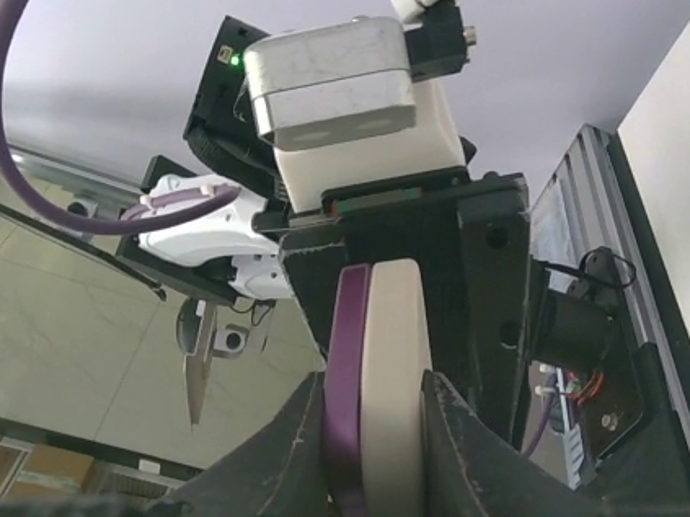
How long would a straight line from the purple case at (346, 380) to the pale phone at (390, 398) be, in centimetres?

about 0.9 centimetres

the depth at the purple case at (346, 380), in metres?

about 0.121 metres

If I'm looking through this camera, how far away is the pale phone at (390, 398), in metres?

about 0.118 metres

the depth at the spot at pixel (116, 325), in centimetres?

about 309.6 centimetres

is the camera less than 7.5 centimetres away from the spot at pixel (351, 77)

no

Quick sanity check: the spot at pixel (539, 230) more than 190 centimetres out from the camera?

no

